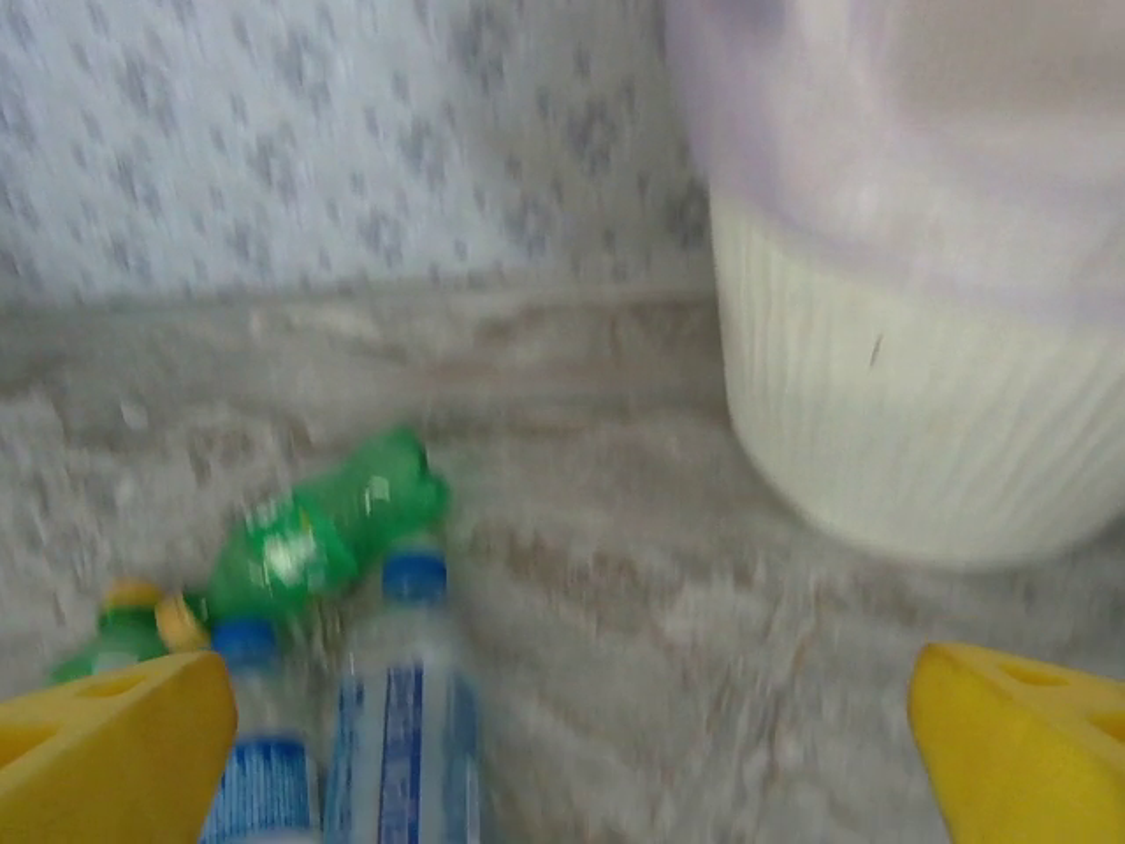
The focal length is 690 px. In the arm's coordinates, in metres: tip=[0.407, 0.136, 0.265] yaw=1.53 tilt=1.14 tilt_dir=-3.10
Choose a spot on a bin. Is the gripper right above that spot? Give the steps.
Bin: pixel (897, 405)
Going straight down, the gripper lands: below the picture
Offset right in the picture ≈ 0.100 m
Offset up in the picture ≈ 0.127 m
Picture right, in the arm's axes = (cos(yaw), sin(yaw)) = (cos(1.53), sin(1.53)) = (0.041, 0.999)
Picture up, in the arm's axes = (-sin(yaw), cos(yaw)) = (-0.999, 0.041)
Move = offset right × picture right + offset up × picture up = 0.100 × (0.041, 0.999) + 0.127 × (-0.999, 0.041) = (-0.123, 0.105) m
Goal = tip + move = (0.407, 0.136) + (-0.123, 0.105) = (0.284, 0.241) m
Length of the move = √((-0.123)² + 0.105²) = 0.162 m
Lined up (within 0.02 m)? 0.162 ≥ 0.02, so no
